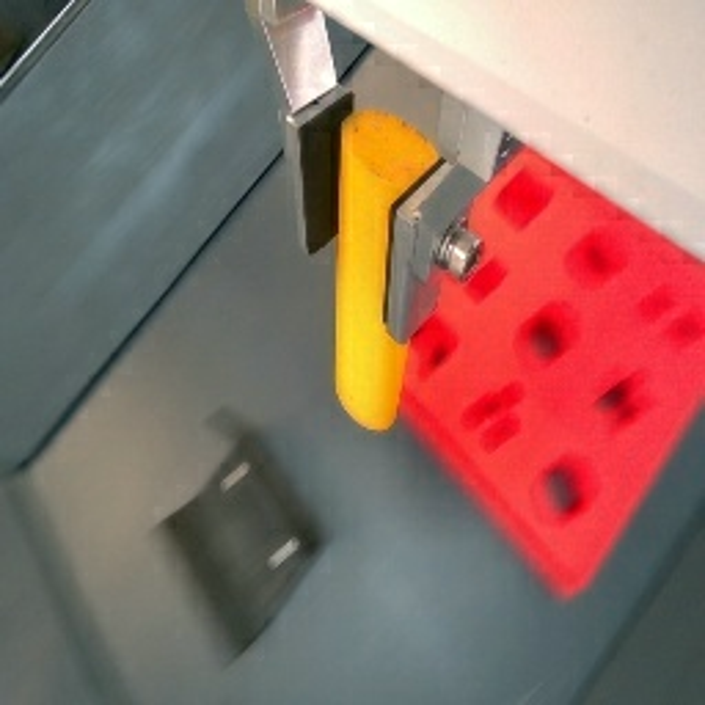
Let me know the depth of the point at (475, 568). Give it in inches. ~14.9 inches.
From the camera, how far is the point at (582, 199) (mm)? ~381 millimeters.
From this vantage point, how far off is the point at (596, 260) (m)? ~0.377 meters.
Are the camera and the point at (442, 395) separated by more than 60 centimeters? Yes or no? No.
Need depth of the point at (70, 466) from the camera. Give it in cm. ~47.8 centimeters.
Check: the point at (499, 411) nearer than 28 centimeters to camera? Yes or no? No.
